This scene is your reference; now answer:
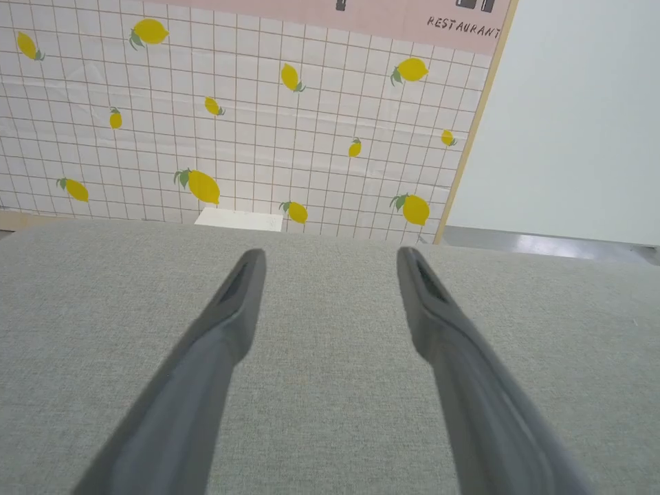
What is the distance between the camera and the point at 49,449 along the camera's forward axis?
6.91 inches

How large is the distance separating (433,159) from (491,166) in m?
0.32

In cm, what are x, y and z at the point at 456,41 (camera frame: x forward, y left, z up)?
(74.2, -28.5, 46.7)

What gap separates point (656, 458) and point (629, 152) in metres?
1.25

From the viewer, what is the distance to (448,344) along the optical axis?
0.08 meters

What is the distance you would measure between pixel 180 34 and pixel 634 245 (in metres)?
1.71

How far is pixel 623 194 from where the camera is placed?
46.31 inches

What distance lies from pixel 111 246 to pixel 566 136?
125.6 cm

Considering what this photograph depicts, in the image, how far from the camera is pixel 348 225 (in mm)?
965

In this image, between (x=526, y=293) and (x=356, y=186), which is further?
(x=356, y=186)

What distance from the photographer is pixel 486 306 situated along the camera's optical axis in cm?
33.9

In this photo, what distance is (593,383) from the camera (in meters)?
0.27

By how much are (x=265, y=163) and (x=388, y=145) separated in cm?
31.9

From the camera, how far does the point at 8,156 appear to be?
793 millimetres

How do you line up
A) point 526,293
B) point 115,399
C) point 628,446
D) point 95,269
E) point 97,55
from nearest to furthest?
point 115,399 < point 628,446 < point 95,269 < point 526,293 < point 97,55

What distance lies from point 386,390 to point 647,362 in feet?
0.83

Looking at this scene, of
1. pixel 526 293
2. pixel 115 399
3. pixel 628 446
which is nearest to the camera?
pixel 115 399

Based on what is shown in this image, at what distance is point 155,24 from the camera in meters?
0.68

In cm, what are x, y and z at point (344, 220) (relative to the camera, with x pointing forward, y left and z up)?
(95.7, -4.1, 8.0)

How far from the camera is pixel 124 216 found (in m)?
0.90

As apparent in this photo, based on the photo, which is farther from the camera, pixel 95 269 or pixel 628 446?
pixel 95 269

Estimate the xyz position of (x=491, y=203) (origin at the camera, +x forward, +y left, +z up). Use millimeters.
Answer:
(1154, -549, 153)
